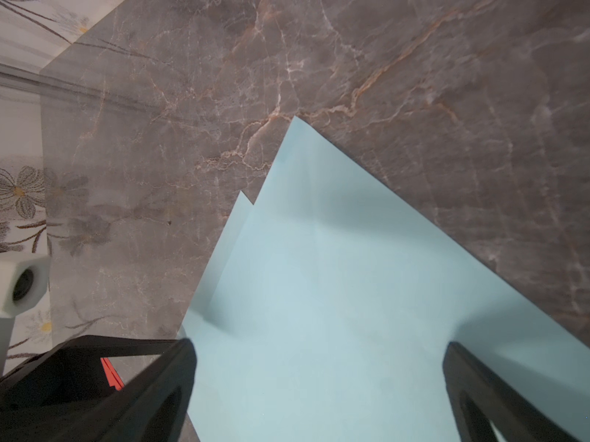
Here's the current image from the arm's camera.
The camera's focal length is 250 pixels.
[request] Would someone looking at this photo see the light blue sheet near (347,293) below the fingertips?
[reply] no
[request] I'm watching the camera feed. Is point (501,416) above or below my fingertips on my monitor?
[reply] below
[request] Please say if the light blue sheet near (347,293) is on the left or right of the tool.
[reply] right
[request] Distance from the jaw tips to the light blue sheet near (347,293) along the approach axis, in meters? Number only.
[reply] 0.028
